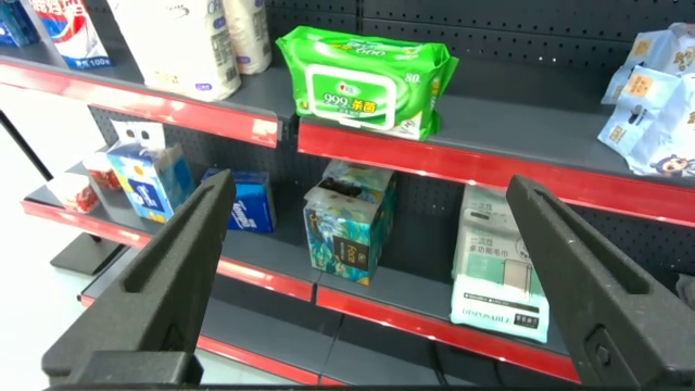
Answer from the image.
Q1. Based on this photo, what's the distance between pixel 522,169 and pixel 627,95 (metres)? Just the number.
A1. 0.14

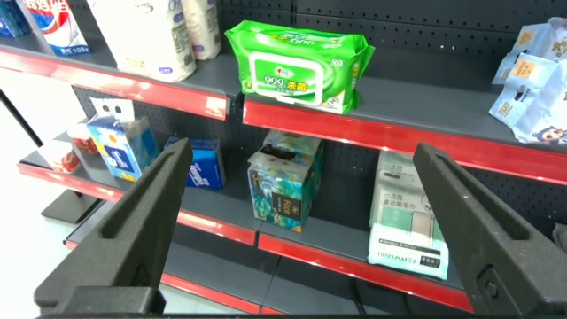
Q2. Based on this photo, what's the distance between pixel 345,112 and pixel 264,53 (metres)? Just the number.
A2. 0.16

